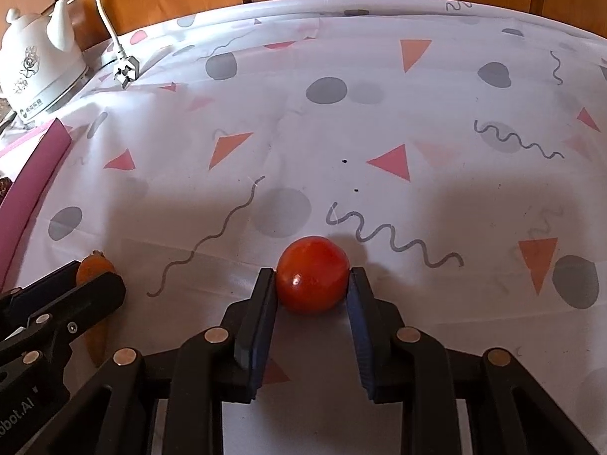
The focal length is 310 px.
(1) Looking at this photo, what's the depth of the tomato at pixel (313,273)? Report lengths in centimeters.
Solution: 10.7
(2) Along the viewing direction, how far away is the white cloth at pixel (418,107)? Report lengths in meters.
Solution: 0.197
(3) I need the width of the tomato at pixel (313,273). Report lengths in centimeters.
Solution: 2.7
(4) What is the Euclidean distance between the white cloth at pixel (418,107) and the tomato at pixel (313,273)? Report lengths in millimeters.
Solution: 146
